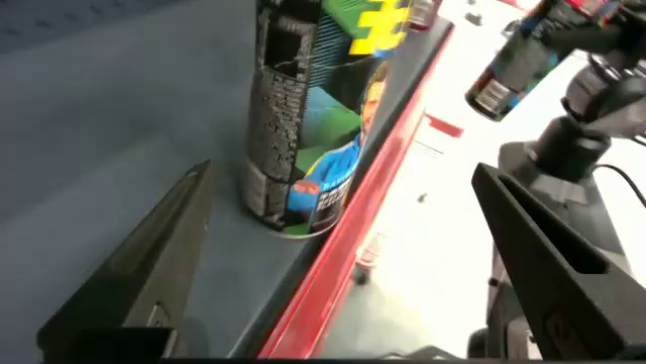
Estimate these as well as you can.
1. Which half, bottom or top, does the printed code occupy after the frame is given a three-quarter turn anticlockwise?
Bottom
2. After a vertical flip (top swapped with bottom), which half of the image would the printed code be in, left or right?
Right
